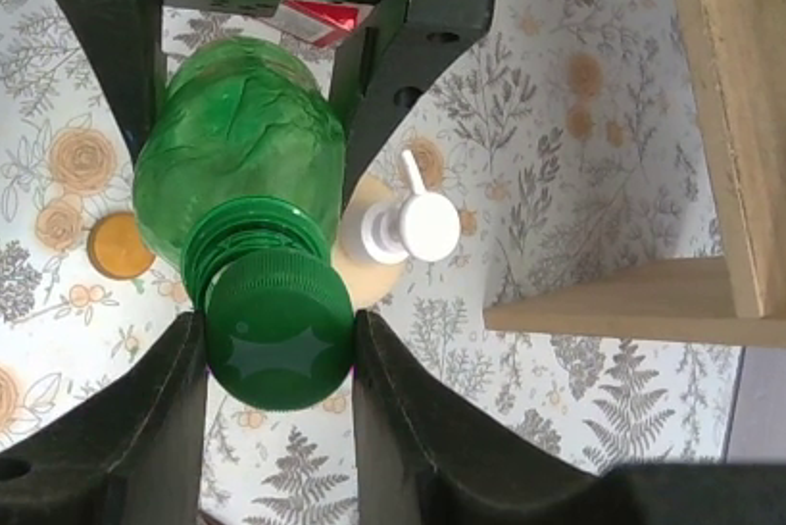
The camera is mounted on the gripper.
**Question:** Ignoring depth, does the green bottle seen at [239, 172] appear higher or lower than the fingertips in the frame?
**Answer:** higher

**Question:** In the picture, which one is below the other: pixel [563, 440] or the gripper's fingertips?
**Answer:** pixel [563, 440]

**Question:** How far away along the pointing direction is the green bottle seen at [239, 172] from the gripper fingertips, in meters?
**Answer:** 0.045 m

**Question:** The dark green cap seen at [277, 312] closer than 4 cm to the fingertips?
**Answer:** yep

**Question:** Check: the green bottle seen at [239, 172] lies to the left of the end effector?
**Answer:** yep

